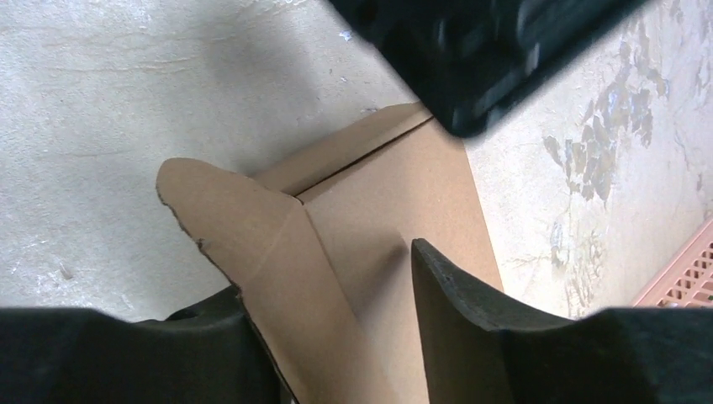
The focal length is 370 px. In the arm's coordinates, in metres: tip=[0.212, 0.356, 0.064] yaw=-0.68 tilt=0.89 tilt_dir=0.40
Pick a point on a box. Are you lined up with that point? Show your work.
Box: pixel (305, 229)
Where the gripper would land if it went straight down: (359, 245)
Error right in the picture ≈ -0.035 m
Error up in the picture ≈ 0.015 m
Picture right, in the arm's axes = (cos(yaw), sin(yaw)) = (cos(-0.68), sin(-0.68)) = (0.778, -0.629)
Picture up, in the arm's axes = (-sin(yaw), cos(yaw)) = (0.629, 0.778)
Move = error right × picture right + error up × picture up = -0.035 × (0.778, -0.629) + 0.015 × (0.629, 0.778) = (-0.018, 0.034) m
Target = tip + move = (0.212, 0.356) + (-0.018, 0.034) = (0.194, 0.390) m
Distance to move = √((-0.018)² + 0.034²) = 0.038 m
Lined up (within 0.02 m)? 0.038 ≥ 0.02, so no
